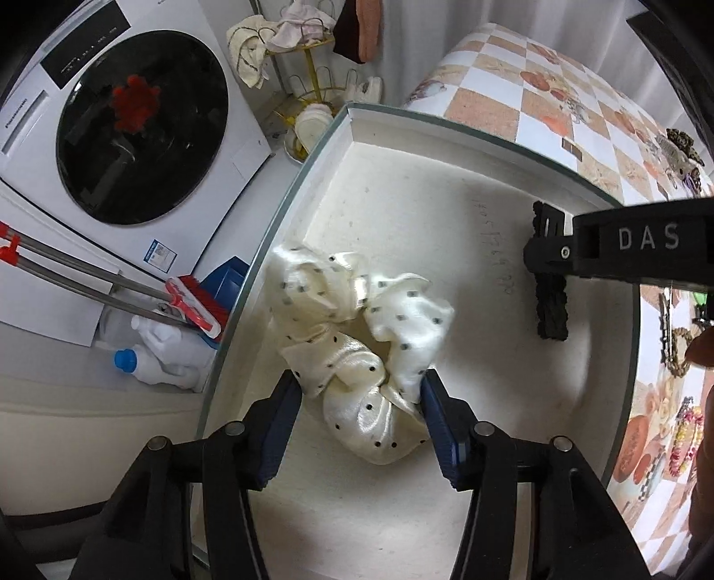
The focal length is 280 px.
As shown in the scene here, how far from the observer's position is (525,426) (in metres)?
0.119

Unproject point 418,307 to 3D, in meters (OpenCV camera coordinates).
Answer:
(0.022, 0.001, 0.101)

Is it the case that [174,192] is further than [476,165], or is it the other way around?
[174,192]

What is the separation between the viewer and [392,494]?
0.118 metres

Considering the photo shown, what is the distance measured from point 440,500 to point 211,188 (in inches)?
34.62

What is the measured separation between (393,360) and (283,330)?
45 mm

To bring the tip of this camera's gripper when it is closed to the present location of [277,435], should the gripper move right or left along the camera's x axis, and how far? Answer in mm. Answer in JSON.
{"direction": "left", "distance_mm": 27}

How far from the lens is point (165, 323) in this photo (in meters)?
0.536

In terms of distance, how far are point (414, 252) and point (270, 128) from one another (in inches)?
45.27

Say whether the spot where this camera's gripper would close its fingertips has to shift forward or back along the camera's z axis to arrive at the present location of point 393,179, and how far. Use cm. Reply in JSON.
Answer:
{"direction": "forward", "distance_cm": 3.3}

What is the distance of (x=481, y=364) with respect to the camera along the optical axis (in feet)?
0.425

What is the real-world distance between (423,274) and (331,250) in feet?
0.175

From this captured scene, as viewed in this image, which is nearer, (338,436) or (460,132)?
(338,436)

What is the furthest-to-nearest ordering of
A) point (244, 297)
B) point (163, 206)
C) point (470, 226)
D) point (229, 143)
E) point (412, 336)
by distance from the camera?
point (229, 143), point (163, 206), point (470, 226), point (244, 297), point (412, 336)

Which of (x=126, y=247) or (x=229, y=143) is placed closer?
(x=126, y=247)

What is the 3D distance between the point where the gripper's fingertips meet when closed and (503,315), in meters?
0.083

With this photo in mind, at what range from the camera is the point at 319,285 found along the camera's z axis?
9.6 cm

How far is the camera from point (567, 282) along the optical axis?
136 mm

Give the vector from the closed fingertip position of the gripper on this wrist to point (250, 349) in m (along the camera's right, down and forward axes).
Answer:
(-0.057, -0.012, 0.003)

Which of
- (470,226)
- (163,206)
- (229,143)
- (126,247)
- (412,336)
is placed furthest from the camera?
(229,143)

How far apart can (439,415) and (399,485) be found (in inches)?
2.62

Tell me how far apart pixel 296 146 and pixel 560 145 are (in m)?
0.915

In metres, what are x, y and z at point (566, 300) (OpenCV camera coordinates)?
(0.121, -0.002, 0.129)

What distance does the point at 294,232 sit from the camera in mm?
144

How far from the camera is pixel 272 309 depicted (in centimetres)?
10.4

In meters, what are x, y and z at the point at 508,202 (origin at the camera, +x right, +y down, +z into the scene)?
(0.097, -0.066, 0.152)

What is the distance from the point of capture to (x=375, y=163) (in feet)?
0.552
